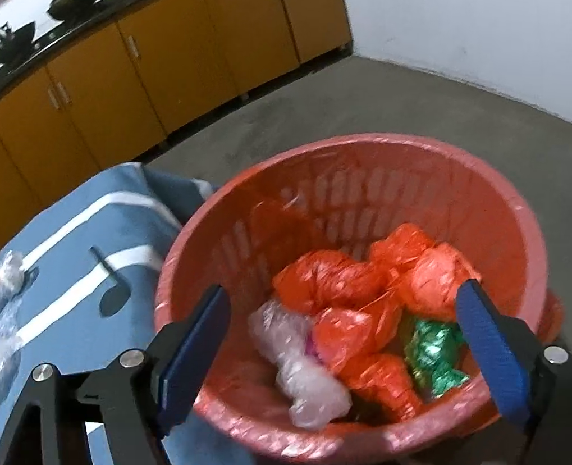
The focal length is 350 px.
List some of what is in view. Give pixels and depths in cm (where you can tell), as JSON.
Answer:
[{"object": "clear bag", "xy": [301, 363]}, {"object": "green wrapper", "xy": [430, 352], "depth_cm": 27.8}, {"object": "crumpled red bags", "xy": [339, 279], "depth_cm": 31.1}, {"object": "red basket", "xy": [211, 245], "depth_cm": 29.9}]

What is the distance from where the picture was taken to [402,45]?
4.735ft

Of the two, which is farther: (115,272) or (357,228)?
(357,228)

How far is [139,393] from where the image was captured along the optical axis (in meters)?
0.071

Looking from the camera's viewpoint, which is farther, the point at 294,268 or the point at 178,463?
the point at 294,268

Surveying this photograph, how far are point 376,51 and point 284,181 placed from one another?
1.664m

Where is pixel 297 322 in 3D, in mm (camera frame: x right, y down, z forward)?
(9, 83, 314)

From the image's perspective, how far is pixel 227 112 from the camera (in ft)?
5.687

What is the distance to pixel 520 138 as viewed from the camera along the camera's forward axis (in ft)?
3.053

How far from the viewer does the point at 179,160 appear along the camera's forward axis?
1.528 metres

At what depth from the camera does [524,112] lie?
3.320ft

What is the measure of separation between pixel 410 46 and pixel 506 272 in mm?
1563

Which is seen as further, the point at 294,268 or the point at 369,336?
the point at 294,268

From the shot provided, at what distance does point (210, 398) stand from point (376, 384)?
0.157 metres

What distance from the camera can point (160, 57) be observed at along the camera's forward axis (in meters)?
1.356

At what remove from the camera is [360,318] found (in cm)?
29.2

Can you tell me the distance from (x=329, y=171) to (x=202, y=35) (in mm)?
1413

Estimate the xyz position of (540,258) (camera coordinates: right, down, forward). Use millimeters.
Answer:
(147, 19, 162)
